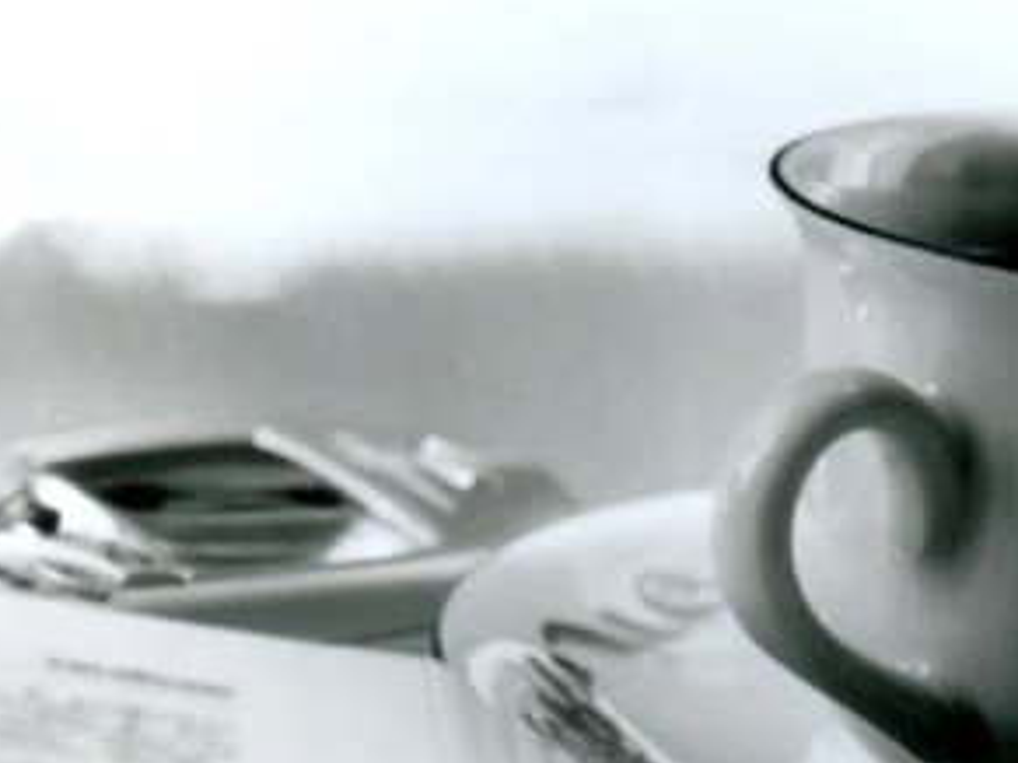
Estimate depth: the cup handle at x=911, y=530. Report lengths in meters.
I'd say 0.393 m.
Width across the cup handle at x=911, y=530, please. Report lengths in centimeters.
Roughly 2.5 cm.
